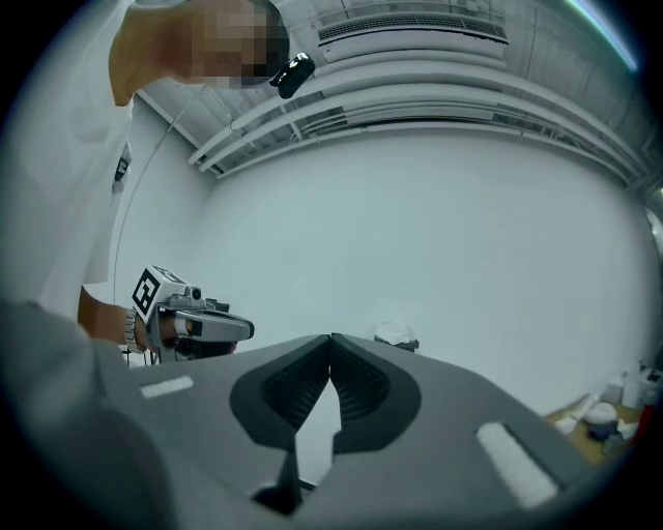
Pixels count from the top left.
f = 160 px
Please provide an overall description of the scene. A wide-angle view looks past dark gripper jaws toward a large, plain pale wall beneath a ceiling with exposed pipes and a vent. A person in white stands at the left with a blurred face, near a handheld device. Assorted items rest on a surface at the lower right.
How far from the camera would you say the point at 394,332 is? 0.557 metres.
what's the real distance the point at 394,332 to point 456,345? 0.305 metres.
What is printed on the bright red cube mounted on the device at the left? The cube is not red but white, and it bears a black square marker pattern.
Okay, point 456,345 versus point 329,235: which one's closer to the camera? Point 456,345.
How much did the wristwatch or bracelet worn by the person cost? The price of the metallic wristband cannot be determined from the photo.
